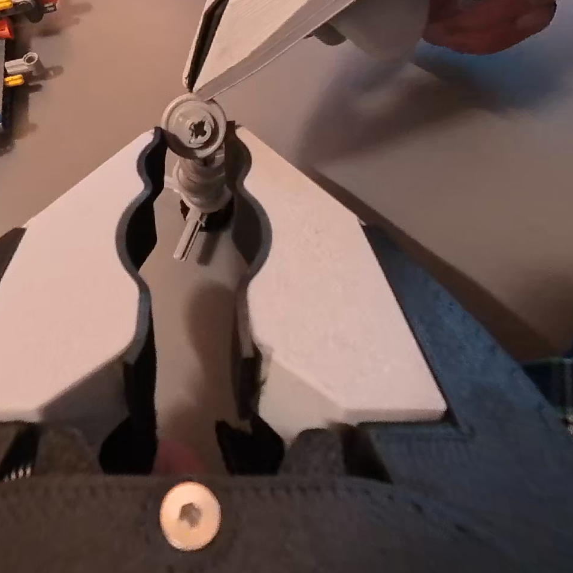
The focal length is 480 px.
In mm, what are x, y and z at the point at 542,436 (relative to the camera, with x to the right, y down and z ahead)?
(30, 17, 73)

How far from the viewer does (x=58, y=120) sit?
18.9cm

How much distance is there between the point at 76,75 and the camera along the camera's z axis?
19.7cm

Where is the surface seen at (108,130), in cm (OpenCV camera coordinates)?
(-7.7, -6.7, 19.0)

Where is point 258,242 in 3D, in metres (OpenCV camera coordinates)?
(-0.006, -0.010, 0.098)

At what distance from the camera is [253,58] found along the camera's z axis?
0.118 metres

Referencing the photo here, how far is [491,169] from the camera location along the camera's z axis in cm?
20.3

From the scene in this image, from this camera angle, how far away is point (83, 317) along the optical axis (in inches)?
2.90

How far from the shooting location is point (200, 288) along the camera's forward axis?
17.6 centimetres

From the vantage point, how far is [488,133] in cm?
20.9

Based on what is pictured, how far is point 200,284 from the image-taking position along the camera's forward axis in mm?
176

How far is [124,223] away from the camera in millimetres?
90
